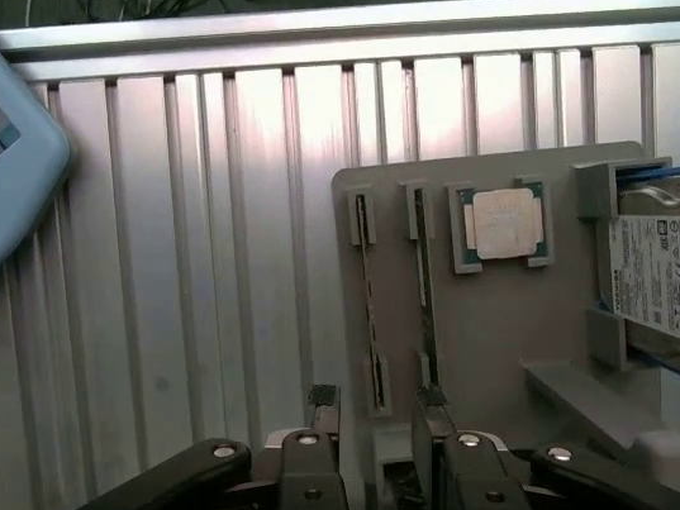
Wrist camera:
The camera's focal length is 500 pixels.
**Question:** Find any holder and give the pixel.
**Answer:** 486,354

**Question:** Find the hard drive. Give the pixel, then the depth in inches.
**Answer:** 664,279, 10.1 in

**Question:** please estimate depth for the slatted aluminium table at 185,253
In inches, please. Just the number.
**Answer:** 13.3

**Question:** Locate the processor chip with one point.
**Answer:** 499,224

